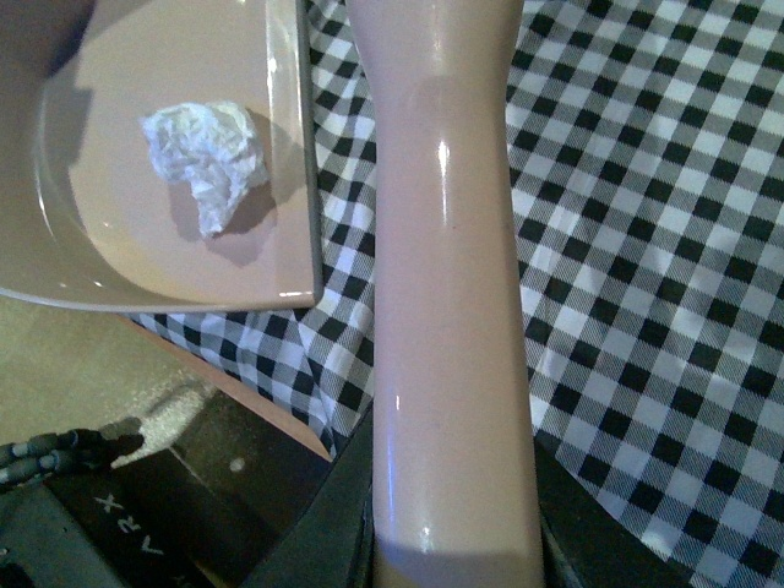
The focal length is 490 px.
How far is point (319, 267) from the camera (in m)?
0.22
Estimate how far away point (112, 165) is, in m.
0.25
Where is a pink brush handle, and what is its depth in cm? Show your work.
Pixel: (447, 306)
Edge pixels: (375, 296), (518, 291)
Span in the image = √((518 − 375)² + (296 − 291)²) = 143 px
True span ≈ 2.4 cm
Depth = focal length × true span / span in the image = 490 × 2.4 / 143 = 8.2 cm
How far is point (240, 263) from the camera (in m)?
0.23
